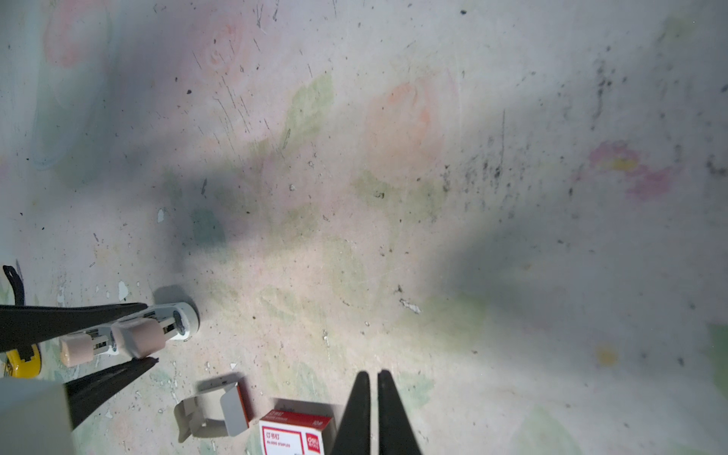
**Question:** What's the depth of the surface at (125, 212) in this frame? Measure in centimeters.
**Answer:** 24.7 centimeters

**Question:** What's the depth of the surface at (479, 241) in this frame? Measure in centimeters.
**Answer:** 12.1 centimeters

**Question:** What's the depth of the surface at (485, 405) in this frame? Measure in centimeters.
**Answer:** 12.3 centimeters

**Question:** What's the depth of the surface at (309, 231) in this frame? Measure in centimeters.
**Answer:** 16.0 centimeters

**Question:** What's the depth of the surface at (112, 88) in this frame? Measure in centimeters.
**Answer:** 24.5 centimeters

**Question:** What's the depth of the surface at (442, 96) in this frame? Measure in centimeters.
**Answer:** 12.4 centimeters

